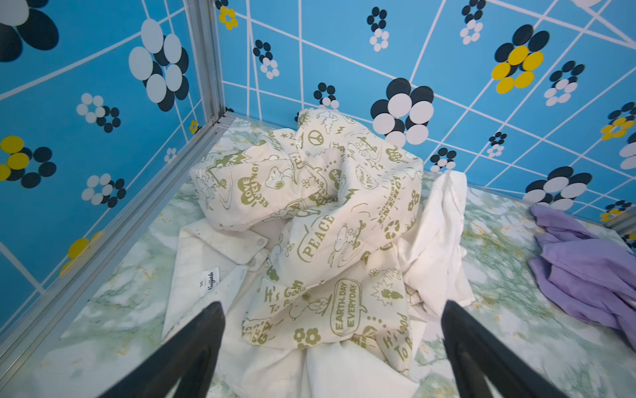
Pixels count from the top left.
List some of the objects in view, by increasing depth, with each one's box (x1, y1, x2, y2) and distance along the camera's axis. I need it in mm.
white cloth: [163, 220, 418, 398], 240 mm
white cloth: [190, 109, 423, 374], 263 mm
white cloth: [397, 171, 475, 317], 360 mm

